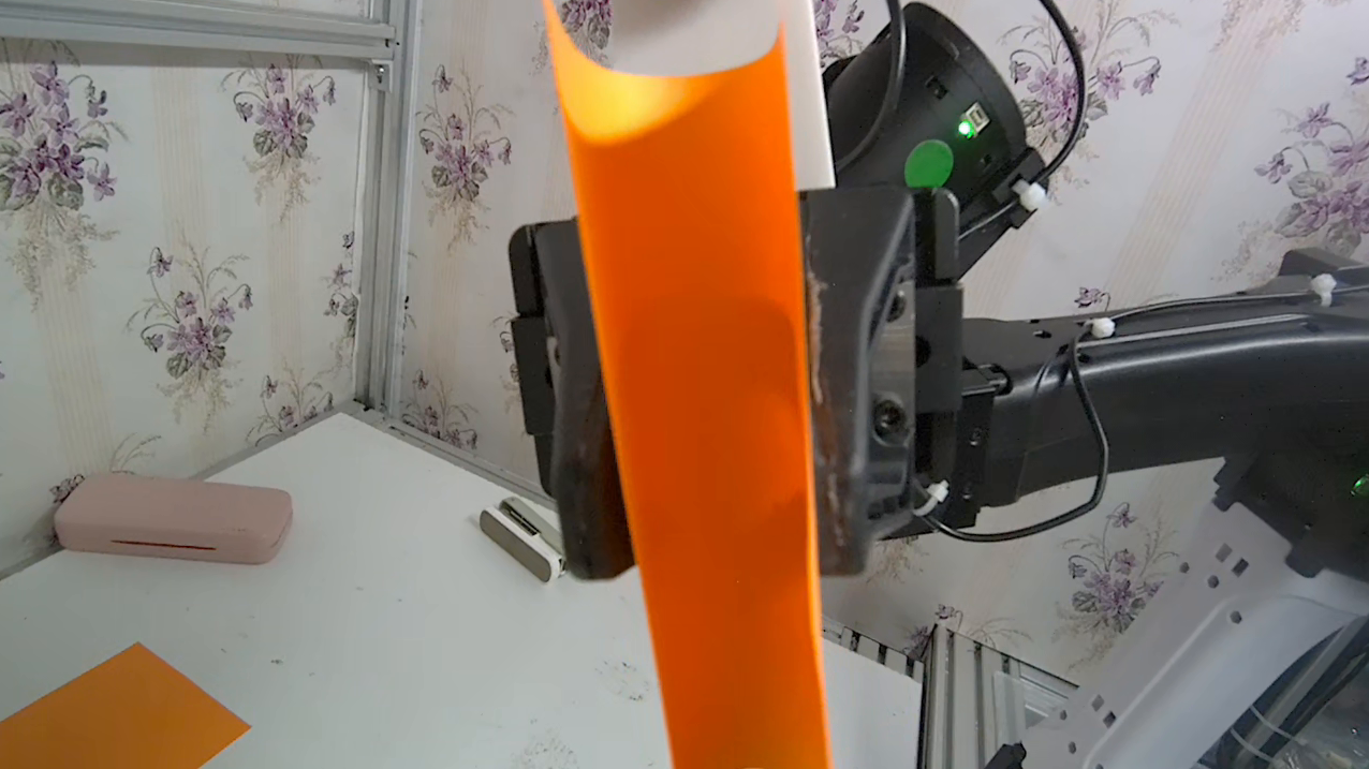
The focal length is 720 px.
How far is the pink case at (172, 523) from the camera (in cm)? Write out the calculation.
Physical size ≈ 6.8 cm
Opposite edges: (170, 556), (176, 479)
Size in the image = √((176 - 170)² + (556 - 479)²) = 77 px
Distance from the camera = focal length · physical size / size in the image = 720 · 6.8 / 77 = 63.6 cm
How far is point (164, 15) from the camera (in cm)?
54.8
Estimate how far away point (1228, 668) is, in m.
0.37
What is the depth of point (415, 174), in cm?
83.9
